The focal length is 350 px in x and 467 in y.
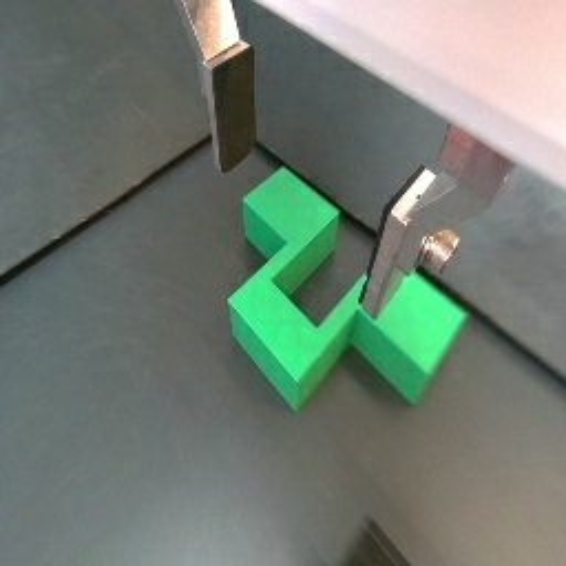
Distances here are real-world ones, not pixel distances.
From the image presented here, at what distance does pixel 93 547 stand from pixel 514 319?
27.4cm

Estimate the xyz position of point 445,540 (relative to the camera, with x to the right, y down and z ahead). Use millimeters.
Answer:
(88, 100, 179)

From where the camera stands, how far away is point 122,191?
30.6 centimetres

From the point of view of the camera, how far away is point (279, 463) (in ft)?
0.653

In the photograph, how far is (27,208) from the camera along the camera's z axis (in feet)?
0.881

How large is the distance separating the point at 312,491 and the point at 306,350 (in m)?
0.059

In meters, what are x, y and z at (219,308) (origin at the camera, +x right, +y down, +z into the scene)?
(-0.041, 0.013, 0.253)

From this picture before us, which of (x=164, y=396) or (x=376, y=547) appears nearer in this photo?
(x=376, y=547)

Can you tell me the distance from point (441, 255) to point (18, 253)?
0.296 m

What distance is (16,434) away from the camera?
208 mm

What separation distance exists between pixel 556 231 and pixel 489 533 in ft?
0.483

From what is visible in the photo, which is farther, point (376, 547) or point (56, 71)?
point (56, 71)

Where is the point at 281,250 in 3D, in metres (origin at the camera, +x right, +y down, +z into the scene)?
(0.004, -0.018, 0.240)

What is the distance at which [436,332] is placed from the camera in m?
0.206

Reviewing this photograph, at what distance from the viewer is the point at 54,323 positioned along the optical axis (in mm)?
247

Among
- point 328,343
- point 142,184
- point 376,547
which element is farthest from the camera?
point 142,184

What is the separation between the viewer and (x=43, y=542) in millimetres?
179

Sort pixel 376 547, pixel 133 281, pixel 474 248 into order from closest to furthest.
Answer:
pixel 376 547 → pixel 474 248 → pixel 133 281

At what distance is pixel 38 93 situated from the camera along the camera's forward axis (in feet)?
0.892

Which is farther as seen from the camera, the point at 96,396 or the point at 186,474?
the point at 96,396

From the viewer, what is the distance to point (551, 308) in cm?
22.0

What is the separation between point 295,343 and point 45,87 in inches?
9.98

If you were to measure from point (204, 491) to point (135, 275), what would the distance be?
139mm
